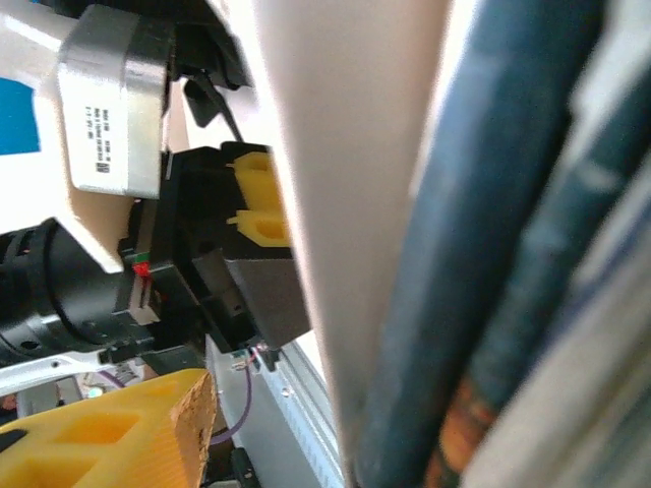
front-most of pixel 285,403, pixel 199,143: pixel 285,403
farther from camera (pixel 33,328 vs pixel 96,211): pixel 33,328
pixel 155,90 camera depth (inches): 4.0
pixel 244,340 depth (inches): 6.6
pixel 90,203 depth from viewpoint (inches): 5.0
